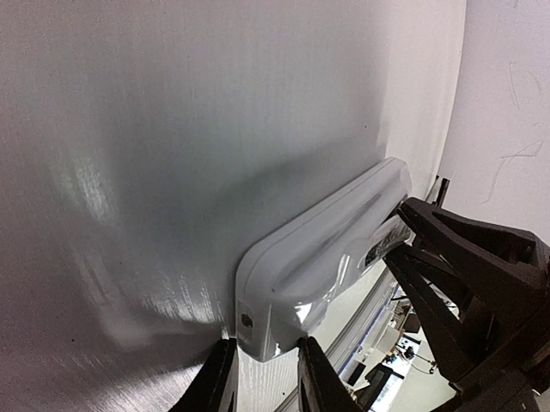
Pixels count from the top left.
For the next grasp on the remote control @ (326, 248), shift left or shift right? right
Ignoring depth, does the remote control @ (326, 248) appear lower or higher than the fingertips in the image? higher
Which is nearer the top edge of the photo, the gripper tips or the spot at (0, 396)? the gripper tips
